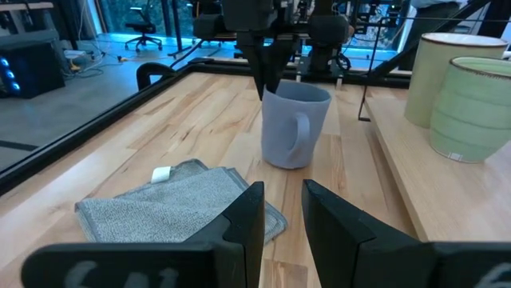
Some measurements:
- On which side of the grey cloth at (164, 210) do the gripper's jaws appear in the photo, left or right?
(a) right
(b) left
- (a)
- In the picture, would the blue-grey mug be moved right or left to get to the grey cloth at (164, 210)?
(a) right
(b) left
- (b)
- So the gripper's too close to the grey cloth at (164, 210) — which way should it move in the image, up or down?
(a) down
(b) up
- (b)
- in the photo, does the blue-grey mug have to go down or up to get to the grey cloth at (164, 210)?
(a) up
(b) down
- (b)
